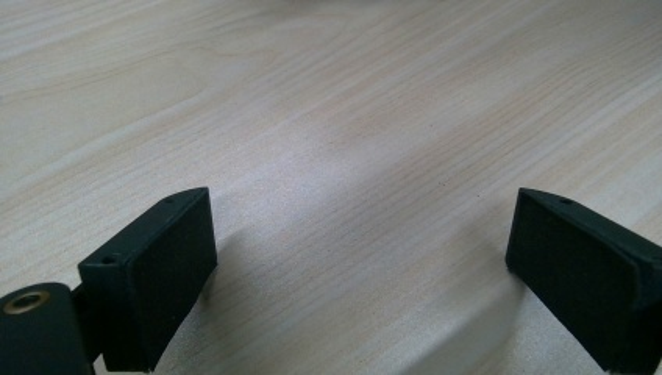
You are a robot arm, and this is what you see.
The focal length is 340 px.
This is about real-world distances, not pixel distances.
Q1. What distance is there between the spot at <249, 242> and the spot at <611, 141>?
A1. It comes to 7.0 in.

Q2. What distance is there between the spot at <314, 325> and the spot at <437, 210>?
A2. It comes to 2.8 in.

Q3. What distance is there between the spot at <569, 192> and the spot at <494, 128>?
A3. It comes to 1.7 in.

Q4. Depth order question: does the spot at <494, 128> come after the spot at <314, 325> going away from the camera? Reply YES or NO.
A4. YES

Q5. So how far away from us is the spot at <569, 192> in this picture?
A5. Looks like 5.9 in.

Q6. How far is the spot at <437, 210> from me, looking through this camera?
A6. 5.7 in.

